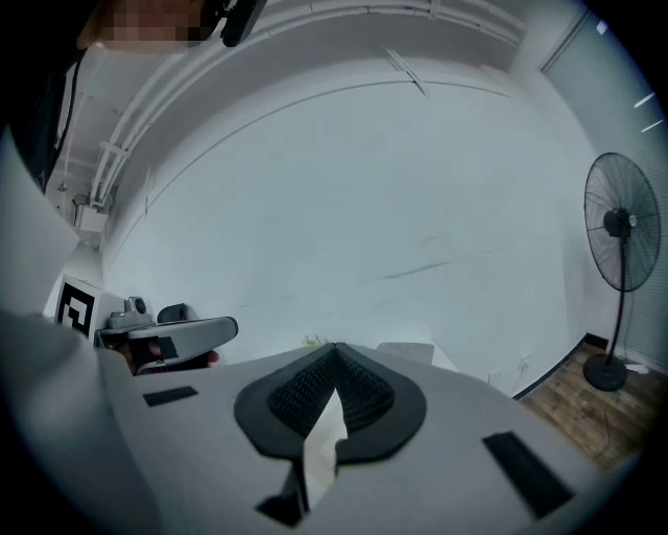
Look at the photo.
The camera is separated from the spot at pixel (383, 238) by 63.7 cm.
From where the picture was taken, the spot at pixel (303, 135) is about 68.9 cm away.
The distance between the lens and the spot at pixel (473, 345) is 56.9 cm.
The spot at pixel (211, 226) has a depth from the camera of 78.3 cm.
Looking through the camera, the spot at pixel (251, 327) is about 74.2 cm away.
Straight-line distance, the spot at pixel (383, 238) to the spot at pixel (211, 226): 95.8 cm.
